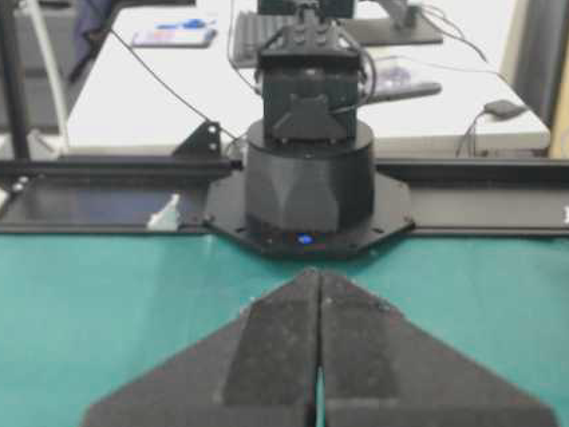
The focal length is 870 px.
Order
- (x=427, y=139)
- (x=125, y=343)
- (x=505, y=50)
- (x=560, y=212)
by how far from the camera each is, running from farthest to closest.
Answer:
(x=505, y=50) > (x=427, y=139) > (x=560, y=212) > (x=125, y=343)

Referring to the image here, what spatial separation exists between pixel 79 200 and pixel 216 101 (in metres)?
0.346

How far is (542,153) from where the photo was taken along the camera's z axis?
115.9 centimetres

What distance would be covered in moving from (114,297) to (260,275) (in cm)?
12.5

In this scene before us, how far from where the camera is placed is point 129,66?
133.7 cm

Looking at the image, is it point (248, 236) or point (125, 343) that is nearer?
point (125, 343)

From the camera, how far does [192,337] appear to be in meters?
0.670

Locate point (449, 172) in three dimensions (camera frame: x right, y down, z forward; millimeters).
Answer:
(178, -45, 939)

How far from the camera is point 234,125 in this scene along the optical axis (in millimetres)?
1106

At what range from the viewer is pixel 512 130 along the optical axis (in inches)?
43.53

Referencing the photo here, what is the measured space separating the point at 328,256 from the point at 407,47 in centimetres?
75.2

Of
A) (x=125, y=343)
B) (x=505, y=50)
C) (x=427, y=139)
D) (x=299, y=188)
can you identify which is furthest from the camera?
(x=505, y=50)

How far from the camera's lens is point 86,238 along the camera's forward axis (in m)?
0.817

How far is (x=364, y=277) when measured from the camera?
754 mm

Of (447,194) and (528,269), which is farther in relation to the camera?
(447,194)

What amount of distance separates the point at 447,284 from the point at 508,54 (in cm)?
126.0

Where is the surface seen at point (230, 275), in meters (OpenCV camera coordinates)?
(-0.046, 0.053, 0.754)

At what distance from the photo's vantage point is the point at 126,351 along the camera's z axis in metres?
0.654

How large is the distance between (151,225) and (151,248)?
3.5cm

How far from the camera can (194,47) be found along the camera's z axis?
142.7 centimetres

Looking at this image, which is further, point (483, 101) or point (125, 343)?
point (483, 101)

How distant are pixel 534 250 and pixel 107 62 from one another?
798mm

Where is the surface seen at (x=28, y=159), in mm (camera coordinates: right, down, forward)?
(-274, -57, 952)
